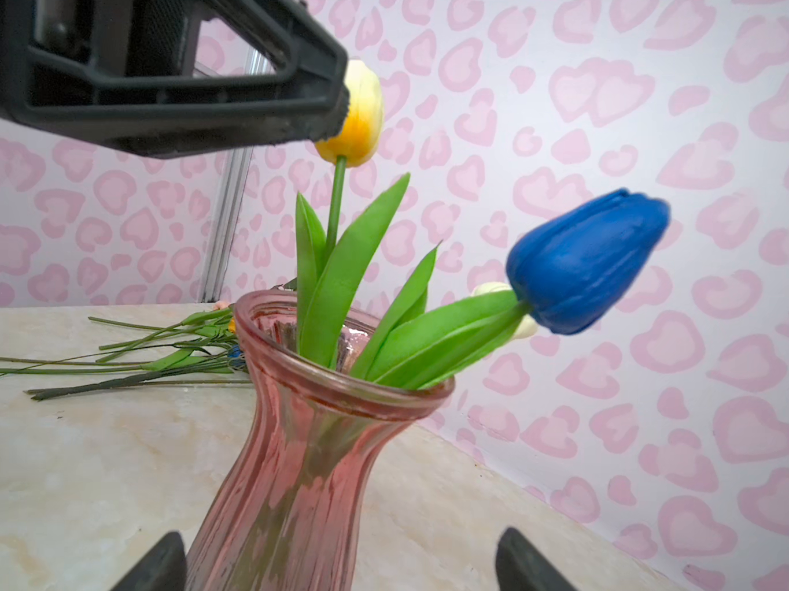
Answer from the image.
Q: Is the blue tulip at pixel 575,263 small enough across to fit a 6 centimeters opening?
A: yes
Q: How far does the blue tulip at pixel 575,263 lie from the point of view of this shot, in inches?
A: 4.4 inches
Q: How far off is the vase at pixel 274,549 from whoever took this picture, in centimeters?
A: 16.4 centimeters
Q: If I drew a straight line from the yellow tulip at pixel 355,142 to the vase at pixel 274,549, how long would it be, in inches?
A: 6.9 inches
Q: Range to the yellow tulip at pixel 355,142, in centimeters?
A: 18.3 centimeters
